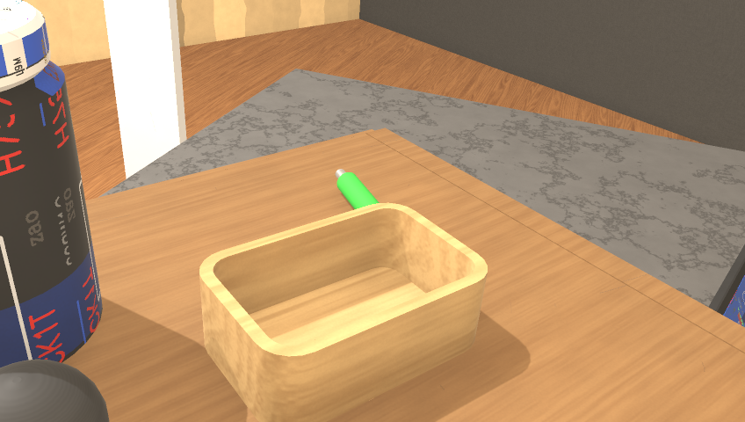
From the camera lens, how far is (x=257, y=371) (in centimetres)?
20.8

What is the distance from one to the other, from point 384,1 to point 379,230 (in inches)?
153.79

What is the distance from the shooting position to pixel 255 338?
8.06 inches

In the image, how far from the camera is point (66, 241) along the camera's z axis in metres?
0.215

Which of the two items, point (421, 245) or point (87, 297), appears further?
point (421, 245)

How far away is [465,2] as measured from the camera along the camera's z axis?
139.41 inches

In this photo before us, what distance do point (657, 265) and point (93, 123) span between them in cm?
227.1

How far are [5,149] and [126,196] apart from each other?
15.4 centimetres

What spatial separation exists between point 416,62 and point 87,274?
3.384m

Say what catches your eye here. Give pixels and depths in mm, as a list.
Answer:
- tray (335, 294): 275 mm

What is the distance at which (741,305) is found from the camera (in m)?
0.528

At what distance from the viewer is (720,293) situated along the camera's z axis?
51.2 centimetres

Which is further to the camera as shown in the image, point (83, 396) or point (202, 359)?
point (202, 359)

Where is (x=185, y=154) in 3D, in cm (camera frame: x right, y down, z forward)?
(-28.8, -8.7, 104.2)

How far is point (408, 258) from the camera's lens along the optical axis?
28.3cm

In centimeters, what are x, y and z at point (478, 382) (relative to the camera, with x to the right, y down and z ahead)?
(3.8, 6.1, 24.1)

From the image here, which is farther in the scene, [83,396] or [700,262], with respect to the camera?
[700,262]

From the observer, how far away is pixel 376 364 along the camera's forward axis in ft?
0.733
